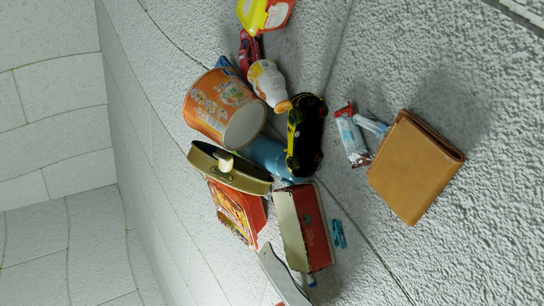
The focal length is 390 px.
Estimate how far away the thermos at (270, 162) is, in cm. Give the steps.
Edges: (248, 144), (307, 178)
Actual span parallel to the image plane ≈ 14.1 cm
Apparent span = √((307 − 248)² + (178 − 144)²) = 68 px
Distance = focal length × actual span ÷ apparent span = 390 × 14.1 ÷ 68 = 80.9 cm
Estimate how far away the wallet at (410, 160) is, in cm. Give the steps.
Edges: (436, 132), (382, 199)
Actual span parallel to the image plane ≈ 11.6 cm
Apparent span = √((436 − 382)² + (199 − 132)²) = 86 px
Distance = focal length × actual span ÷ apparent span = 390 × 11.6 ÷ 86 = 52.6 cm
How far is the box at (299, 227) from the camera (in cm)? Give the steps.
Edges: (293, 184), (315, 272)
Actual span parallel to the image plane ≈ 17.7 cm
Apparent span = √((315 − 293)² + (272 − 184)²) = 91 px
Distance = focal length × actual span ÷ apparent span = 390 × 17.7 ÷ 91 = 75.9 cm
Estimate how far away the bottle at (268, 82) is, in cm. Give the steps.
Edges: (254, 62), (286, 111)
Actual span parallel to the image plane ≈ 11.2 cm
Apparent span = √((286 − 254)² + (111 − 62)²) = 59 px
Distance = focal length × actual span ÷ apparent span = 390 × 11.2 ÷ 59 = 74.0 cm
